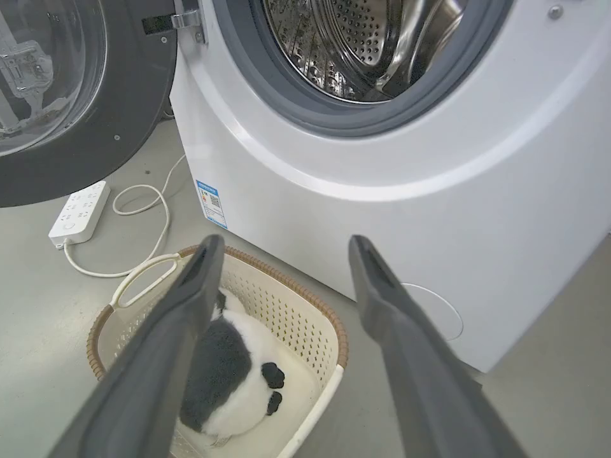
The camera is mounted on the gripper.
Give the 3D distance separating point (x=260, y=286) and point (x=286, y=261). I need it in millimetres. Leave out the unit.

143

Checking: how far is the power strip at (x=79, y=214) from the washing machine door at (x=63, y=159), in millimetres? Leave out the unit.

430

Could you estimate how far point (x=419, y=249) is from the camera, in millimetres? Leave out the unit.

399

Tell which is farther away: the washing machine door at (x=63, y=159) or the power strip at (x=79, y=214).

power strip

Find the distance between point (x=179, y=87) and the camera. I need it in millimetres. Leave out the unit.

497

